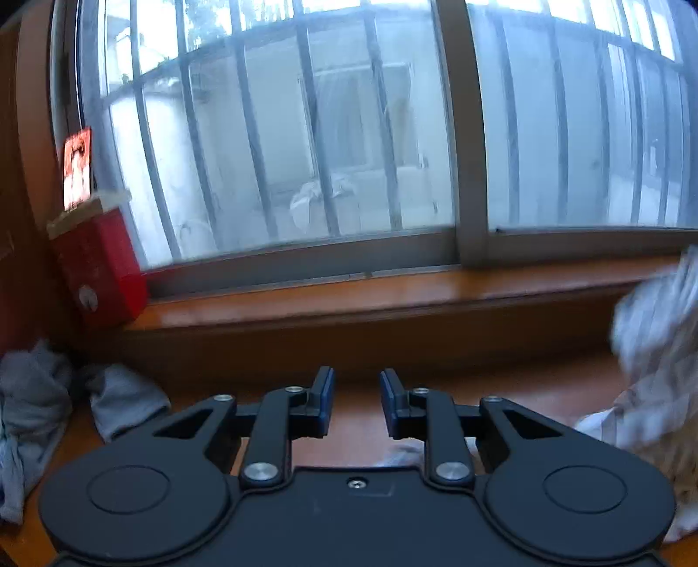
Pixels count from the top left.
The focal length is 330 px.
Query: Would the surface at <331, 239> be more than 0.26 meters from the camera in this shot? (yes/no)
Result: yes
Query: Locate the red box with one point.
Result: <100, 271>
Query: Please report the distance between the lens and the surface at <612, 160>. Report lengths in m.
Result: 0.381 meters
